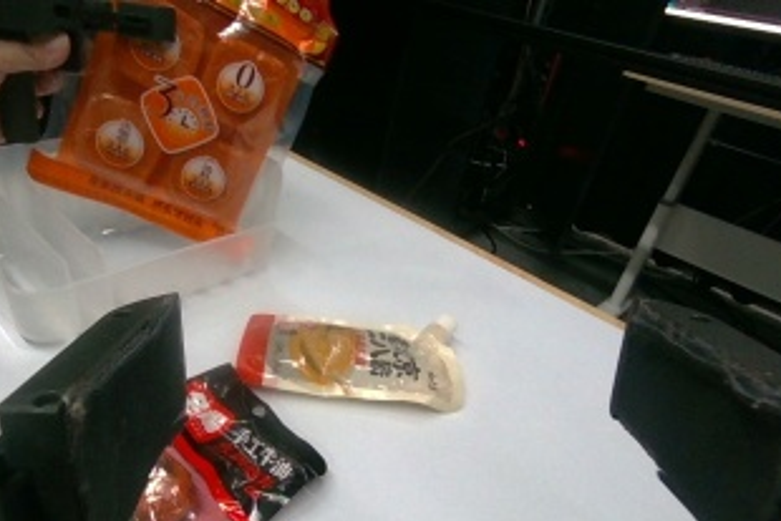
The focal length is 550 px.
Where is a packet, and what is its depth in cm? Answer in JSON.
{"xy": [321, 358], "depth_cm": 38.7}
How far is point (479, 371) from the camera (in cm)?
42.8
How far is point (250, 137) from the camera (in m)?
0.45
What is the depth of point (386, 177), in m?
1.77
